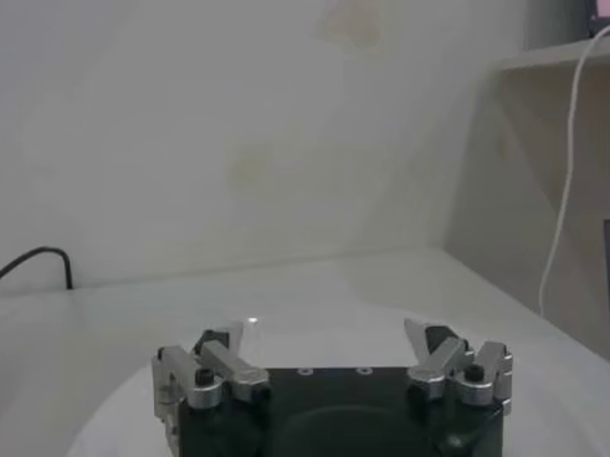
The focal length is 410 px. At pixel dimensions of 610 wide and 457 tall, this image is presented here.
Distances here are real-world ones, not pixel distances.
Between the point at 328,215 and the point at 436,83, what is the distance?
0.232 m

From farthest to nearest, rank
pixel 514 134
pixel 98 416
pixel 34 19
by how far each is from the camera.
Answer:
pixel 514 134, pixel 34 19, pixel 98 416

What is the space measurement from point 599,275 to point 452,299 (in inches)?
15.75

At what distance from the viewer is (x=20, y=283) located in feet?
1.748

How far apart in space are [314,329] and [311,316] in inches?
1.14

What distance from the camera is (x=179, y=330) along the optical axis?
423mm

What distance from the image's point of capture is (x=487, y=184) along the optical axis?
2.008ft

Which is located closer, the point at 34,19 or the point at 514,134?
the point at 34,19

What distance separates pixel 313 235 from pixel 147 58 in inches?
12.13

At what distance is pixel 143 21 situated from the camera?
1.572ft

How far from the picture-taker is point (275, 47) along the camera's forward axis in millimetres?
511

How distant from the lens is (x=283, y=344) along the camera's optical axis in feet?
1.232

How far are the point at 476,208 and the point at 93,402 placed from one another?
54.9 centimetres

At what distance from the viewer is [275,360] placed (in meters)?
0.357

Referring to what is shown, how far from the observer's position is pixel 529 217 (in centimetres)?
63.7

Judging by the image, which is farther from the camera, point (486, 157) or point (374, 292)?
point (486, 157)

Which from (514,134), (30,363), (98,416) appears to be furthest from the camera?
(514,134)

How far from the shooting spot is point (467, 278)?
500 mm

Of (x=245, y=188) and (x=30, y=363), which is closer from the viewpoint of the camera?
(x=30, y=363)

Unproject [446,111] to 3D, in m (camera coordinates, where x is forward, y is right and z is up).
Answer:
(0.572, 0.198, 0.164)

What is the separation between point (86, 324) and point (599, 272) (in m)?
0.768

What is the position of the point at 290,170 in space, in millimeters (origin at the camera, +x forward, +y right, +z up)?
(556, -20, 78)

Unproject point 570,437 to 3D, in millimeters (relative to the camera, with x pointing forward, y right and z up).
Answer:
(239, 159, -125)
